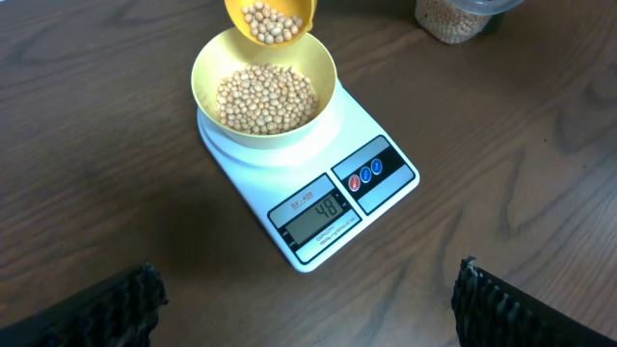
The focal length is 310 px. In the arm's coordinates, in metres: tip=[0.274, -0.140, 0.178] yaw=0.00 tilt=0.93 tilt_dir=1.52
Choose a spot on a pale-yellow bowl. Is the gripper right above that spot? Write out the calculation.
Pale-yellow bowl: at (229, 52)
Spot straight below the gripper: (293, 314)
Gap right in the picture: about -0.067 m
Gap up in the picture: about 0.212 m
Picture right, in the arm's axes = (cos(yaw), sin(yaw)) = (cos(0.00), sin(0.00)) = (1.000, 0.000)
Picture up, in the arm's axes = (-sin(yaw), cos(yaw)) = (0.000, 1.000)
Move = gap right * picture right + gap up * picture up = -0.067 * (1.000, 0.000) + 0.212 * (0.000, 1.000) = (-0.067, 0.212) m
Goal = tip + move = (0.274, -0.140) + (-0.067, 0.212) = (0.207, 0.072) m
Length of the move = sqrt((-0.067)^2 + 0.212^2) = 0.222 m
Lined up (within 0.02 m)? 0.222 >= 0.02, so no
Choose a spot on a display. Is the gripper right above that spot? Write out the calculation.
Display: at (324, 211)
Spot straight below the gripper: (293, 314)
Gap right in the picture: about 0.024 m
Gap up in the picture: about 0.084 m
Picture right, in the arm's axes = (cos(yaw), sin(yaw)) = (cos(0.00), sin(0.00)) = (1.000, 0.000)
Picture up, in the arm's axes = (-sin(yaw), cos(yaw)) = (0.000, 1.000)
Move = gap right * picture right + gap up * picture up = 0.024 * (1.000, 0.000) + 0.084 * (0.000, 1.000) = (0.024, 0.084) m
Goal = tip + move = (0.274, -0.140) + (0.024, 0.084) = (0.298, -0.056) m
Length of the move = sqrt(0.024^2 + 0.084^2) = 0.087 m
Lined up (within 0.02 m)? 0.087 >= 0.02, so no
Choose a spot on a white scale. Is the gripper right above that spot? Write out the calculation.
White scale: at (320, 186)
Spot straight below the gripper: (293, 314)
Gap right in the picture: about 0.020 m
Gap up in the picture: about 0.106 m
Picture right, in the arm's axes = (cos(yaw), sin(yaw)) = (cos(0.00), sin(0.00)) = (1.000, 0.000)
Picture up, in the arm's axes = (-sin(yaw), cos(yaw)) = (0.000, 1.000)
Move = gap right * picture right + gap up * picture up = 0.020 * (1.000, 0.000) + 0.106 * (0.000, 1.000) = (0.020, 0.106) m
Goal = tip + move = (0.274, -0.140) + (0.020, 0.106) = (0.294, -0.034) m
Length of the move = sqrt(0.020^2 + 0.106^2) = 0.108 m
Lined up (within 0.02 m)? 0.108 >= 0.02, so no
